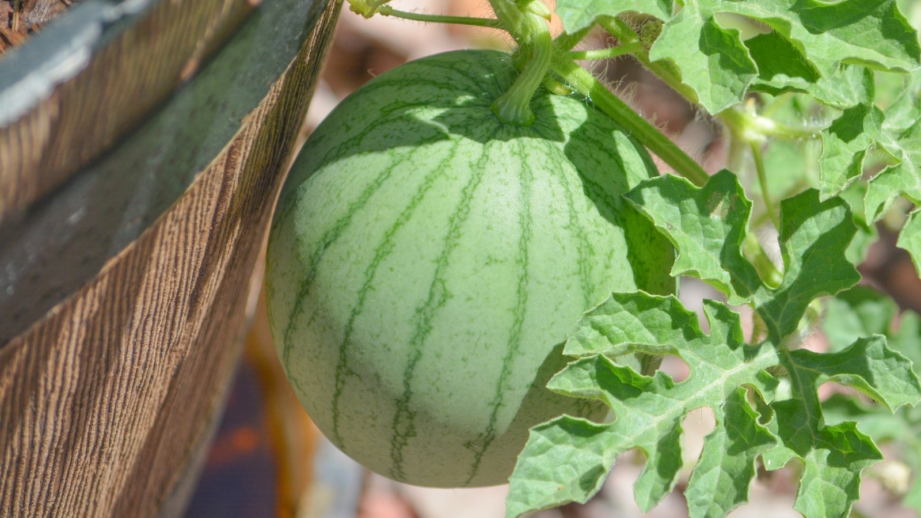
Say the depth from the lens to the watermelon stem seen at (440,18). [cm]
39

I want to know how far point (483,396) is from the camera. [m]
0.35

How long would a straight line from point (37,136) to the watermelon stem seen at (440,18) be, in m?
0.17

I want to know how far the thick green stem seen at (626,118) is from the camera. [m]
0.39

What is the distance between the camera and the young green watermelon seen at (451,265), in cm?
34

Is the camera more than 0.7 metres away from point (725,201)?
no

